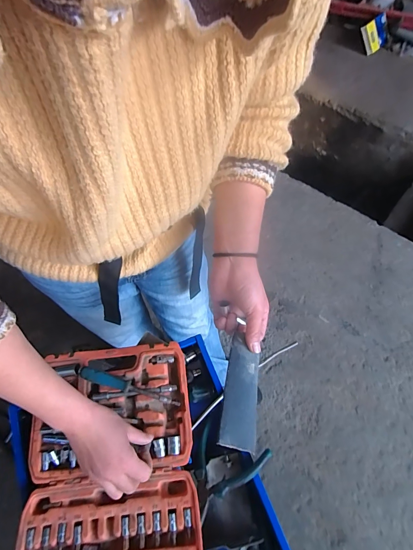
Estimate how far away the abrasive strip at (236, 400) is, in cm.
37.9
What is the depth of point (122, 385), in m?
0.491
